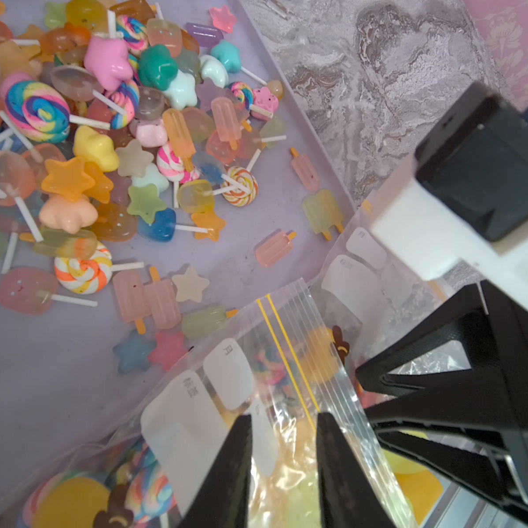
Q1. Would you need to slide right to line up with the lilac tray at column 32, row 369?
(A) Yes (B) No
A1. (B)

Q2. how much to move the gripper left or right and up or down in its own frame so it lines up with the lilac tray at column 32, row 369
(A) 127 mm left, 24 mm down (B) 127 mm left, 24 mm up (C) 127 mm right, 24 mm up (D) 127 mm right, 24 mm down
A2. (A)

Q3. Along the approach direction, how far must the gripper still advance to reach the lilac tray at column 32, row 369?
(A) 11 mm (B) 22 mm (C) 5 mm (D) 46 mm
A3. (D)

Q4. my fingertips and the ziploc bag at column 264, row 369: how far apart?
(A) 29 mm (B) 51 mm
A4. (B)

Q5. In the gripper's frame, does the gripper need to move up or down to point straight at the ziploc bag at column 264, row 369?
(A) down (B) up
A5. (A)

